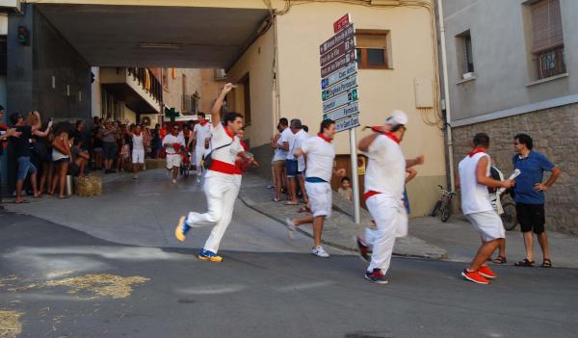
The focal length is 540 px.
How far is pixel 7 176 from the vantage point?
12812 mm

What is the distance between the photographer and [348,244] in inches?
323

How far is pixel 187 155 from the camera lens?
17.1m

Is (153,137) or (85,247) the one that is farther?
(153,137)

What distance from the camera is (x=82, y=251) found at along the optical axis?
22.6ft

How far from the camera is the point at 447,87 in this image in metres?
15.0

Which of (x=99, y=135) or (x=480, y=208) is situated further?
(x=99, y=135)

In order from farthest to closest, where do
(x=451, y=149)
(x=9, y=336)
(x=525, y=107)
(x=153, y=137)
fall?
1. (x=153, y=137)
2. (x=451, y=149)
3. (x=525, y=107)
4. (x=9, y=336)

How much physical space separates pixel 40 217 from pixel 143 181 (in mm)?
6340

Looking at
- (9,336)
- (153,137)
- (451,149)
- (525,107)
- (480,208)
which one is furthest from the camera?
(153,137)

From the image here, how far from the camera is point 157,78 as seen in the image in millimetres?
35156

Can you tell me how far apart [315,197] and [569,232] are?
672 centimetres

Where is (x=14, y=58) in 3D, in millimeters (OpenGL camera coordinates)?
(-6650, 2688, -13156)

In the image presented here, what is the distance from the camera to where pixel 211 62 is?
65.2 feet

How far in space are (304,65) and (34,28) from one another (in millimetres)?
6869

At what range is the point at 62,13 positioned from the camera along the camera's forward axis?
14.1 meters

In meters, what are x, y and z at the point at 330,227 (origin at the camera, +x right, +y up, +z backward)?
(0.73, -1.02, -9.39)

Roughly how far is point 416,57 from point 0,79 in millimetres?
11076

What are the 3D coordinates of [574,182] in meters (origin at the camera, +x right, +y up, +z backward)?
(5.81, -0.27, -11.04)

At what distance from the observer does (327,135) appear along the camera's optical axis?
24.5ft

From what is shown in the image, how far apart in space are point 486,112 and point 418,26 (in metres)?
3.41

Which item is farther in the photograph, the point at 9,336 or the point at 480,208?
the point at 480,208

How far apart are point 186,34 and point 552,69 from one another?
33.2 feet
